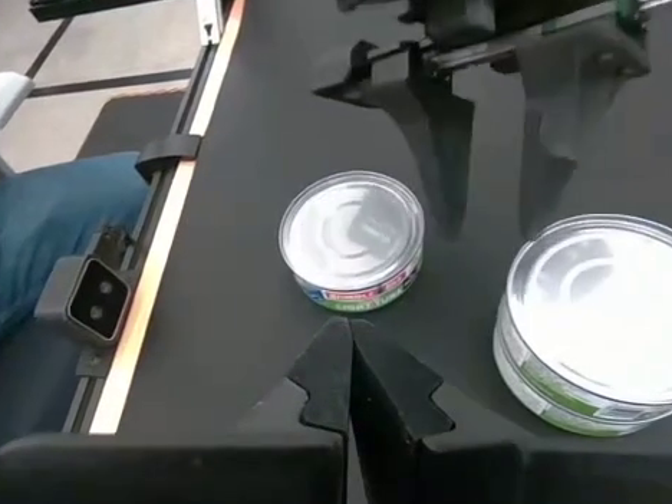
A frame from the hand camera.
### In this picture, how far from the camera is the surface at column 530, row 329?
8 inches

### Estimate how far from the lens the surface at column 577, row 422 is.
8 inches

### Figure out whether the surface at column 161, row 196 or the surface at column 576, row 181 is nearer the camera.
The surface at column 576, row 181

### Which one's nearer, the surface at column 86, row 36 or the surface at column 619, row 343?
The surface at column 619, row 343

